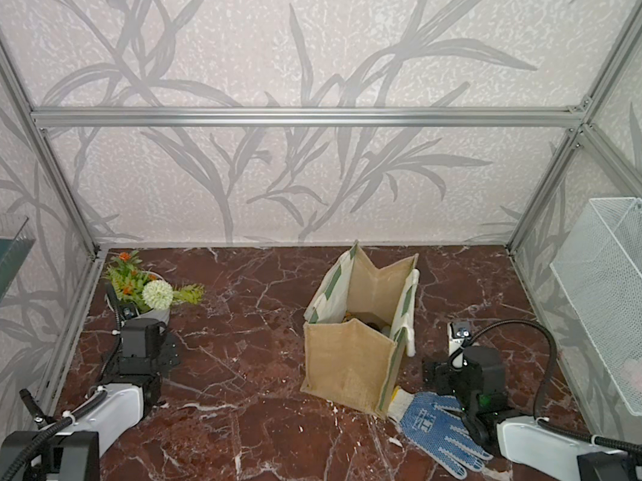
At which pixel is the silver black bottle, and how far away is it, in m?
(40, 418), 0.745 m
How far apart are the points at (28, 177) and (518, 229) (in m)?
1.24
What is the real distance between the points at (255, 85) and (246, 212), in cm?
34.5
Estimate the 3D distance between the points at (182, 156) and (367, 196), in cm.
47.7
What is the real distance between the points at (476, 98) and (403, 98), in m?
0.16
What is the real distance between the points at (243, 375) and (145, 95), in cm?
63.7
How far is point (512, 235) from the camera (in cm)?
124.0
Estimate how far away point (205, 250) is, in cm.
122.4
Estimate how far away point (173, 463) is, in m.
0.86
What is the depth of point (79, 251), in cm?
123.3
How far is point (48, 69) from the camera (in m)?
0.90
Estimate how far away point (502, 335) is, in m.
1.05
